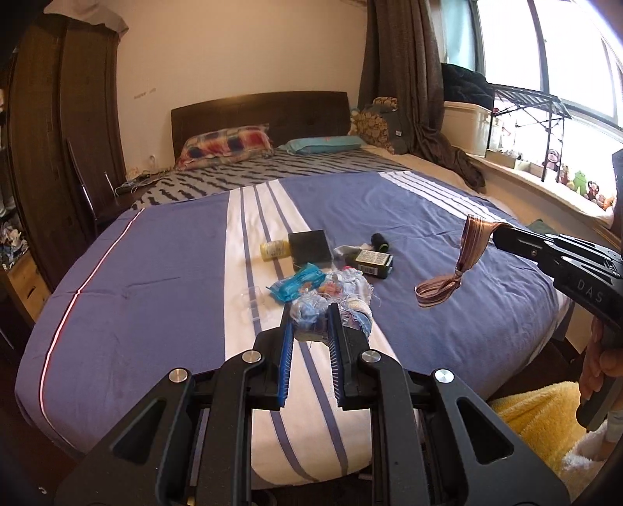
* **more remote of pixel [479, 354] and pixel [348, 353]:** pixel [479, 354]
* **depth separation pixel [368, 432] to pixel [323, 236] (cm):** 25
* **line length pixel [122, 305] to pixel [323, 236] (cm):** 42
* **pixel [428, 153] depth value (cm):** 129
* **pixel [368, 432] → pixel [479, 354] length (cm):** 18
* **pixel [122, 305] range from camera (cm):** 34
